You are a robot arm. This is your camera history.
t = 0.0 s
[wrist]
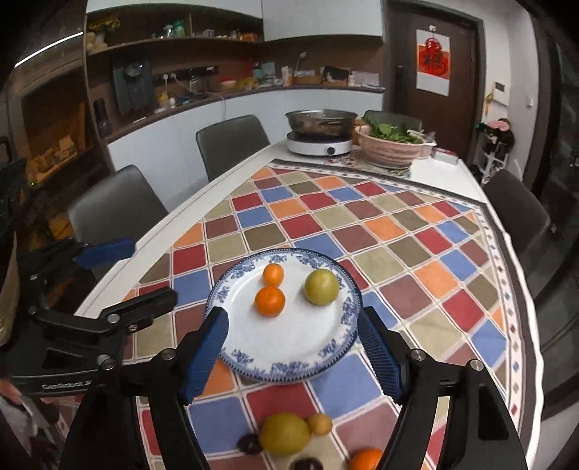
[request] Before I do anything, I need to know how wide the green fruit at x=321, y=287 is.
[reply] Probably around 4.9 centimeters.
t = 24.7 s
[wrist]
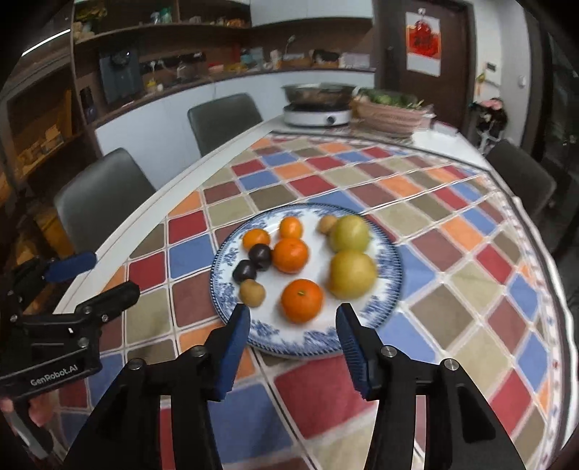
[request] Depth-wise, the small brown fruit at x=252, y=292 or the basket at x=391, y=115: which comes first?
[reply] That would be the small brown fruit.
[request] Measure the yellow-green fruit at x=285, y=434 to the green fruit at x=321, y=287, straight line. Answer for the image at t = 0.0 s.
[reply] It comes to 18.4 centimeters.
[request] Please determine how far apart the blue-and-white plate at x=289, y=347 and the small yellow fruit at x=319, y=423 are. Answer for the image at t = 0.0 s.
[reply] That's roughly 10.6 centimeters.
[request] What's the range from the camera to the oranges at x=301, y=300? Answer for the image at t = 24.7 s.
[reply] The camera is 19.0 centimeters from the oranges at x=301, y=300.
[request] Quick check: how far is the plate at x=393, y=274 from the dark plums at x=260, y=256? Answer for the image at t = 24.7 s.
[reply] My estimate is 14.6 centimeters.
